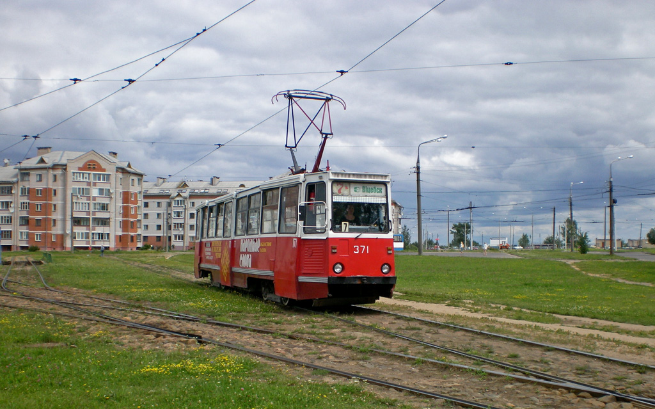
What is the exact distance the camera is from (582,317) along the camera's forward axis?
46.7 feet

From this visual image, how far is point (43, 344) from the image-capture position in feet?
31.1

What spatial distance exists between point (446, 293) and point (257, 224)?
7889 millimetres

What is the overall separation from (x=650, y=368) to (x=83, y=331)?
9.91 meters

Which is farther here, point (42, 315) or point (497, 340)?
point (42, 315)

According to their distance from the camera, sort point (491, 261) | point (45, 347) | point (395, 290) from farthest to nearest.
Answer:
point (491, 261) → point (395, 290) → point (45, 347)

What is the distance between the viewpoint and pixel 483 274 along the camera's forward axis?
29.8m

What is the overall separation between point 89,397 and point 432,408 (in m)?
3.81

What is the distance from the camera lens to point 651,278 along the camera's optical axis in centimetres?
2670

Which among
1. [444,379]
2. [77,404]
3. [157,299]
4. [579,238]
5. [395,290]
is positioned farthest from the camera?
[579,238]

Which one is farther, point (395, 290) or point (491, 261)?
point (491, 261)

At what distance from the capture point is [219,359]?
8.30 metres

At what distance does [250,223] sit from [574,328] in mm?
9222

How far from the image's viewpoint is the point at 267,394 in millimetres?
6422

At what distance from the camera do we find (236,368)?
25.5 ft

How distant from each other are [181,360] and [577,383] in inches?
212

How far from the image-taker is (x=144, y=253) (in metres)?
73.9

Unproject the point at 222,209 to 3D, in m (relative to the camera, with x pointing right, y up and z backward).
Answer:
(-3.77, -0.18, -20.33)

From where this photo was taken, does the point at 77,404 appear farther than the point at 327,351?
No

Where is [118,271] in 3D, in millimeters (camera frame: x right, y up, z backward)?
(-11429, -3675, -30828)

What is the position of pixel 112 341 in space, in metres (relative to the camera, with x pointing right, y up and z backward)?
(-3.85, -2.45, -10.08)

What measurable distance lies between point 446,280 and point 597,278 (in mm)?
7332

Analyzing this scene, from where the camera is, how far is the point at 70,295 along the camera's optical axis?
18719mm
